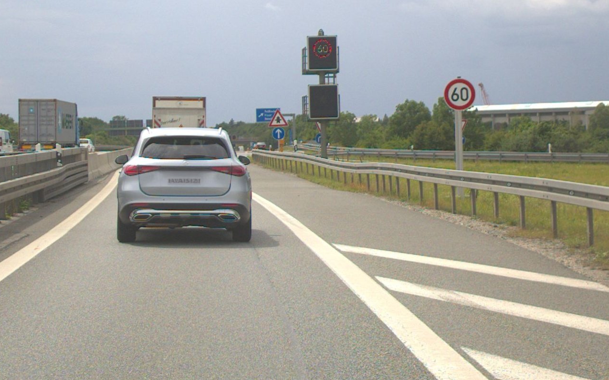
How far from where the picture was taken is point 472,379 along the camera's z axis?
1031 centimetres

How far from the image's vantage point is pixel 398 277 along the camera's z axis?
18.0 metres

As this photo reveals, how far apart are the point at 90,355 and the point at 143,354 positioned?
39cm

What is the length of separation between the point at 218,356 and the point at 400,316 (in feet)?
9.36

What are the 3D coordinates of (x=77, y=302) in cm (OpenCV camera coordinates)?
(-211, 104, 1513)

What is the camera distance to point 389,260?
20.1 m

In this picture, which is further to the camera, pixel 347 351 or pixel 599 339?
pixel 599 339

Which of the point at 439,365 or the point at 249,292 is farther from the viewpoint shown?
the point at 249,292

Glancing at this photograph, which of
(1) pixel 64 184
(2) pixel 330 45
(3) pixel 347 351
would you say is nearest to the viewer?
(3) pixel 347 351

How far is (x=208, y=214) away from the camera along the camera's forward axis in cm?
2147

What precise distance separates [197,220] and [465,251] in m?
3.58

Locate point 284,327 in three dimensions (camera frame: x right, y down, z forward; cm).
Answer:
(-16, 110, 1320)

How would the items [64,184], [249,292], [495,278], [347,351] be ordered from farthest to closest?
[64,184] → [495,278] → [249,292] → [347,351]

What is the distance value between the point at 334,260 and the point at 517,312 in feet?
19.5

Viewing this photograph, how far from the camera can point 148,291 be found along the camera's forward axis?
1637 centimetres

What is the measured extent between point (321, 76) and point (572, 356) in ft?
221

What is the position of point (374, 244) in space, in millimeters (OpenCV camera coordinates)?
(1004, 776, 23462)

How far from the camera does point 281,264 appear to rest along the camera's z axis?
19.7m

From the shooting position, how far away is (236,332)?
12711mm

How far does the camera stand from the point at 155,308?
576 inches

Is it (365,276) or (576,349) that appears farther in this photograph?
(365,276)

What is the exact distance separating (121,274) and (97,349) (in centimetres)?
655

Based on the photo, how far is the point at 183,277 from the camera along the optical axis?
698 inches
